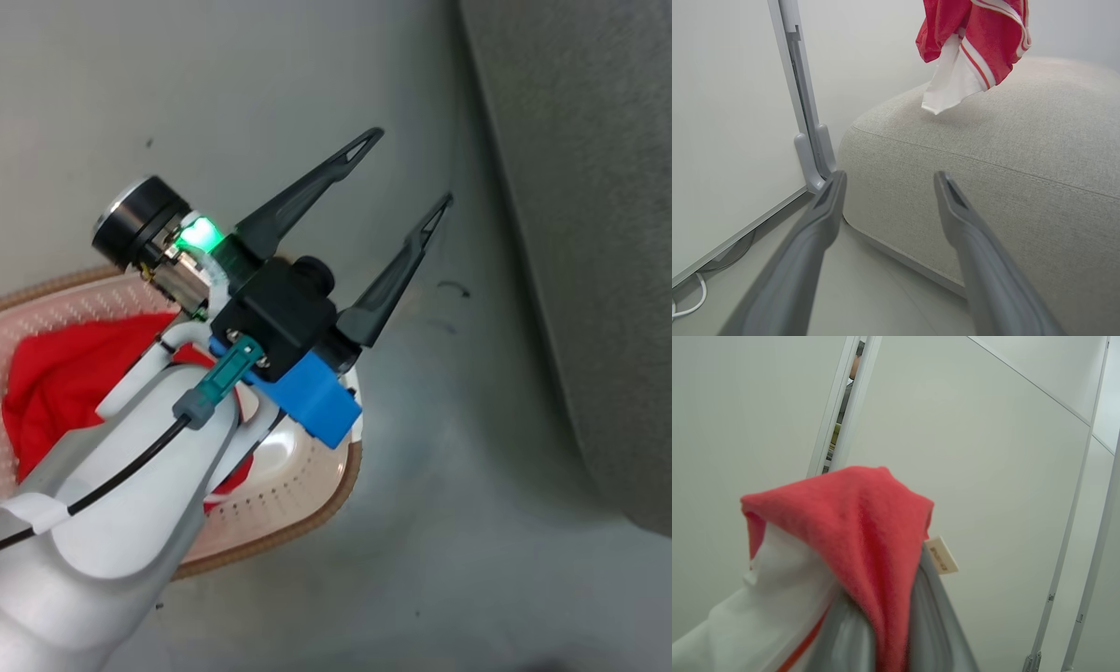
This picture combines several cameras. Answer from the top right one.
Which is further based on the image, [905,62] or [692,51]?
[905,62]

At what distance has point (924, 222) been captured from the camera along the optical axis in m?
0.357

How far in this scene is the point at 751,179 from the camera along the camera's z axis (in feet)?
1.768

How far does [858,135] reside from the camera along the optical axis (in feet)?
1.334

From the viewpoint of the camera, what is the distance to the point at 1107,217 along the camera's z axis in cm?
22.6

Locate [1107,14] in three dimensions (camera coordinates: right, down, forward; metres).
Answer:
(0.841, -0.609, 0.827)

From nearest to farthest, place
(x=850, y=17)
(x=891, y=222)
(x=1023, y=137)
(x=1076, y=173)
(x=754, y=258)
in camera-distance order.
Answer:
1. (x=1076, y=173)
2. (x=1023, y=137)
3. (x=891, y=222)
4. (x=754, y=258)
5. (x=850, y=17)

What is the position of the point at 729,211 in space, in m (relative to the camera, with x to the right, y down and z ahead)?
(-0.377, 0.098, 0.514)

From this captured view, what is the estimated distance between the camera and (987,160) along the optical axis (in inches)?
11.40

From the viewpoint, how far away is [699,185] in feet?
1.471

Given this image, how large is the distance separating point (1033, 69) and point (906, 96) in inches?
14.57

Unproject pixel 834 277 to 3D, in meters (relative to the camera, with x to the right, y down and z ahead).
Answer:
(-0.138, 0.251, 0.525)

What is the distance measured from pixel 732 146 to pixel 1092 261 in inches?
24.82

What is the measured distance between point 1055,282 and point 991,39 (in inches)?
12.13

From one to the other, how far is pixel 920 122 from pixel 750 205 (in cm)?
46.8

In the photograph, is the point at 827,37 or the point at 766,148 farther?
the point at 827,37

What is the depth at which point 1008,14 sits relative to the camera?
0.248m

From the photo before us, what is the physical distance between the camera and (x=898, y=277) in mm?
523

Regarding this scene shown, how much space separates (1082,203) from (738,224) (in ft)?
2.158

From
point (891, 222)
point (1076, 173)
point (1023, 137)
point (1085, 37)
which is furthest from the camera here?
point (1085, 37)

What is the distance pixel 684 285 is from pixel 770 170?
32.5 centimetres

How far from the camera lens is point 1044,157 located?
270 mm
